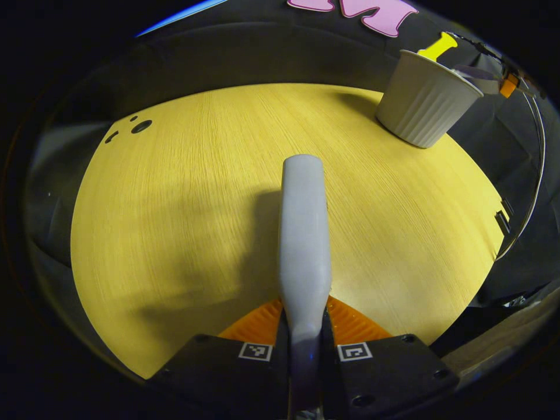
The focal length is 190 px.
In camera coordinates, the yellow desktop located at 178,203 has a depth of 0.20 meters.
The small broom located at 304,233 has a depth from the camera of 0.11 meters.
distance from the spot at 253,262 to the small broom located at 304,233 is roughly 0.09 meters
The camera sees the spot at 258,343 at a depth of 0.08 meters.
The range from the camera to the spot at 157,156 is 0.24 meters.
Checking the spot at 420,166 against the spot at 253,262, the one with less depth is the spot at 253,262.
